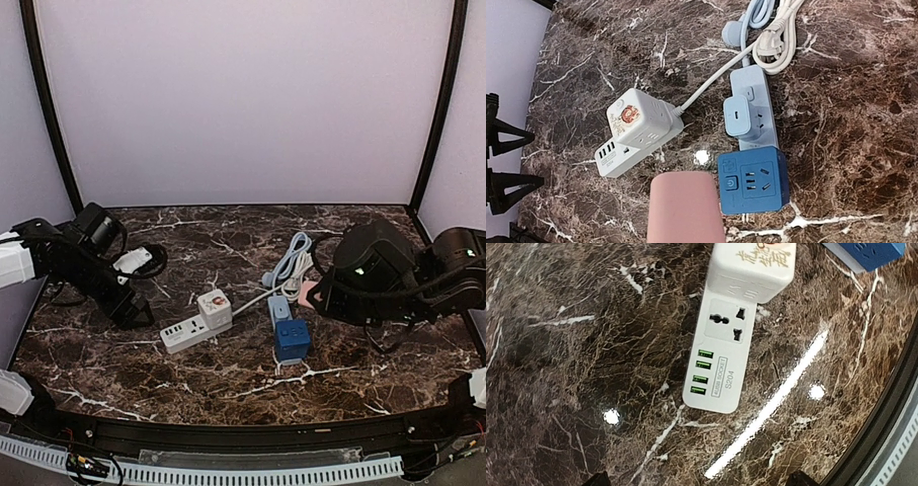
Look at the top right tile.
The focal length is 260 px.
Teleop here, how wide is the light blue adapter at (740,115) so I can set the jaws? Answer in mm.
28

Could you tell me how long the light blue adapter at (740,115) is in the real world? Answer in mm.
47

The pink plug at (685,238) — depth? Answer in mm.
79

